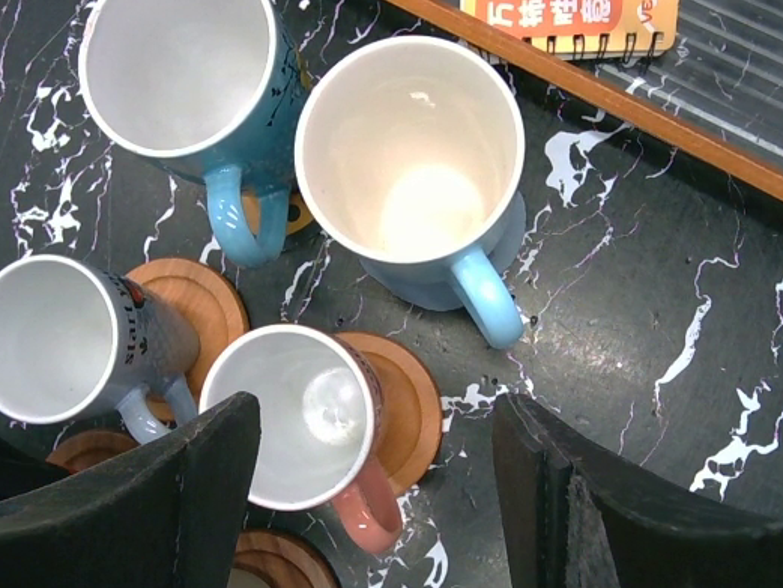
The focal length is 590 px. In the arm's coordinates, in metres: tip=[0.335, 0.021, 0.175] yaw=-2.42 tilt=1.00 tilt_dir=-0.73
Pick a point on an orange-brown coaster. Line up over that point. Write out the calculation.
Orange-brown coaster: pixel (411, 439)
Spot straight below the gripper: (434, 402)
Offset right in the picture ≈ -0.012 m
Offset up in the picture ≈ -0.019 m
Picture right, in the arm's axes = (cos(yaw), sin(yaw)) = (cos(-2.42), sin(-2.42)) = (-0.751, -0.661)
Picture up, in the arm's axes = (-sin(yaw), cos(yaw)) = (0.661, -0.751)
Move = offset right × picture right + offset up × picture up = -0.012 × (-0.751, -0.661) + (-0.019) × (0.661, -0.751) = (-0.004, 0.022) m
Goal = tip + move = (0.335, 0.021) + (-0.004, 0.022) = (0.331, 0.043) m
Distance to move = √((-0.004)² + 0.022²) = 0.022 m
Lined up already (within 0.02 m)? 0.022 ≥ 0.02, so no
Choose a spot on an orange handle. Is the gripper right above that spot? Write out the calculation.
Orange handle: pixel (367, 507)
Spot straight below the gripper: (434, 402)
Offset right in the picture ≈ -0.020 m
Offset up in the picture ≈ -0.041 m
Picture right, in the arm's axes = (cos(yaw), sin(yaw)) = (cos(-2.42), sin(-2.42)) = (-0.751, -0.661)
Picture up, in the arm's axes = (-sin(yaw), cos(yaw)) = (0.661, -0.751)
Move = offset right × picture right + offset up × picture up = -0.020 × (-0.751, -0.661) + (-0.041) × (0.661, -0.751) = (-0.012, 0.044) m
Goal = tip + move = (0.335, 0.021) + (-0.012, 0.044) = (0.323, 0.065) m
Distance to move = √((-0.012)² + 0.044²) = 0.046 m
Lined up (within 0.02 m)? 0.046 ≥ 0.02, so no
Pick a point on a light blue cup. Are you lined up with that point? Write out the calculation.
Light blue cup: pixel (193, 78)
Spot straight below the gripper: (434, 402)
Offset right in the picture ≈ -0.107 m
Offset up in the picture ≈ 0.149 m
Picture right, in the arm's axes = (cos(yaw), sin(yaw)) = (cos(-2.42), sin(-2.42)) = (-0.751, -0.661)
Picture up, in the arm's axes = (-sin(yaw), cos(yaw)) = (0.661, -0.751)
Move = offset right × picture right + offset up × picture up = -0.107 × (-0.751, -0.661) + 0.149 × (0.661, -0.751) = (0.179, -0.041) m
Goal = tip + move = (0.335, 0.021) + (0.179, -0.041) = (0.514, -0.020) m
Distance to move = √(0.179² + (-0.041)²) = 0.184 m
Lined up (within 0.02 m)? 0.184 ≥ 0.02, so no
